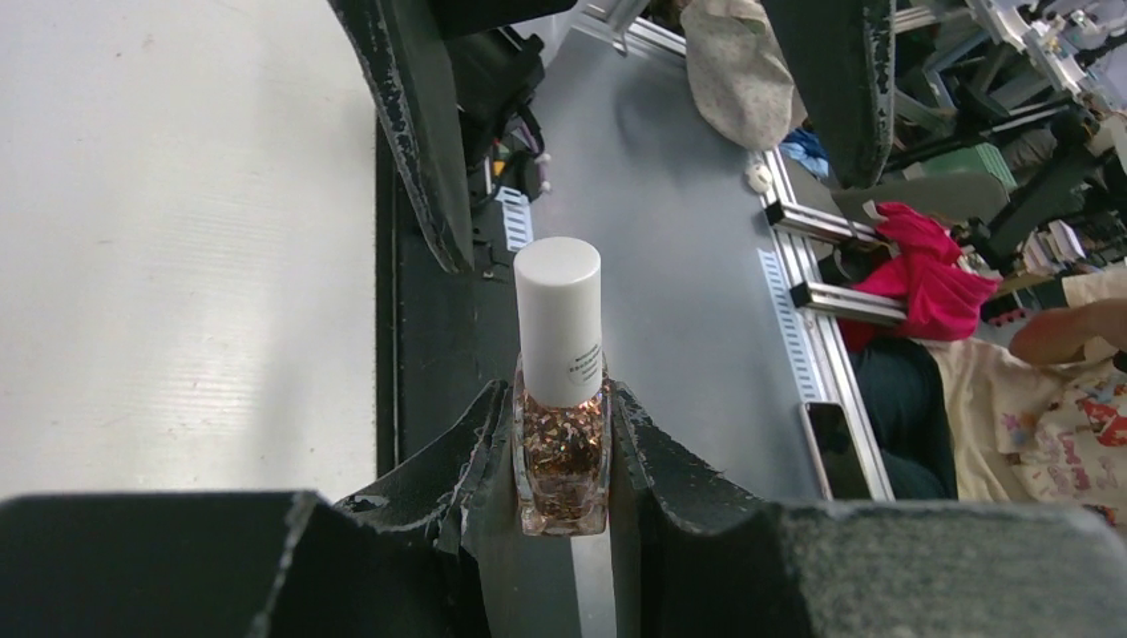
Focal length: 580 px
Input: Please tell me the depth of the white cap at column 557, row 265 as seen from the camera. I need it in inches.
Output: 4.0in
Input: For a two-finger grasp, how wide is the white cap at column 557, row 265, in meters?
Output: 0.015m
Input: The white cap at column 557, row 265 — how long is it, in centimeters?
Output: 3.4cm
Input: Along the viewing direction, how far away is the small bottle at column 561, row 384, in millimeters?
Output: 114mm
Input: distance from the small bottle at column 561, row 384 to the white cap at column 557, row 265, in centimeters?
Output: 2.5cm
